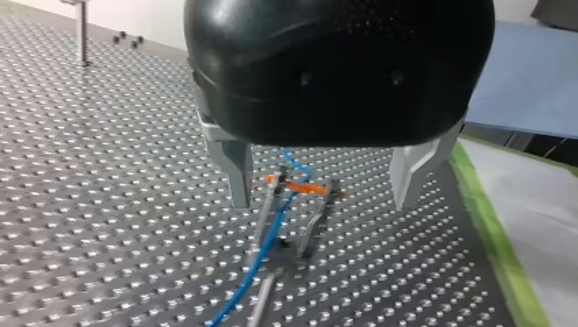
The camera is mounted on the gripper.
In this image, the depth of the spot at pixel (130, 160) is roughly 0.435 meters.
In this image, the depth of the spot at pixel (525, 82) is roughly 0.896 meters.
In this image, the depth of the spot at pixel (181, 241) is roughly 0.362 meters.
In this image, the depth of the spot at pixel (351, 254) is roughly 0.409 meters.
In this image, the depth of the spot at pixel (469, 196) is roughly 0.576 meters.
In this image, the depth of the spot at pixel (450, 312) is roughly 0.383 meters.
